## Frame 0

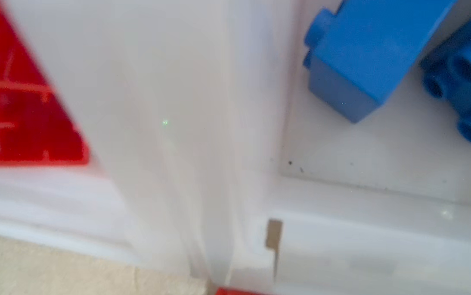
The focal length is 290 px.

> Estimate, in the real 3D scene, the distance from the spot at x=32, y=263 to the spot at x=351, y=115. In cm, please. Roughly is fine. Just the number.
13
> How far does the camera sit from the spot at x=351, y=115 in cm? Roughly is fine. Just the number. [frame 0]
8
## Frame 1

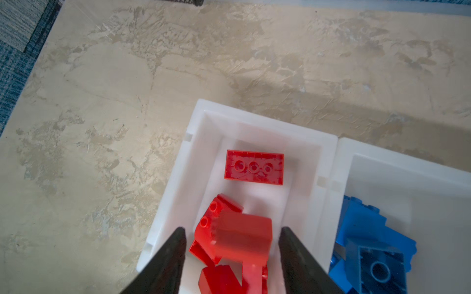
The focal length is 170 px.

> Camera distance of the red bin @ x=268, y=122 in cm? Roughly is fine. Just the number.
14
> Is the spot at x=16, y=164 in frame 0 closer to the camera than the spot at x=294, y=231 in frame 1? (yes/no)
yes
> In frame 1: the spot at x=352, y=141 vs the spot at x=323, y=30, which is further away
spot at x=323, y=30
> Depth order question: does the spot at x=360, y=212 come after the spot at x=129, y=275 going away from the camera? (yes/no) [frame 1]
no
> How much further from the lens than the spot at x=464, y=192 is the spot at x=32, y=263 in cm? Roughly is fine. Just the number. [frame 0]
4
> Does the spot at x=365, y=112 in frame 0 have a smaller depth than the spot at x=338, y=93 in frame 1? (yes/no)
yes
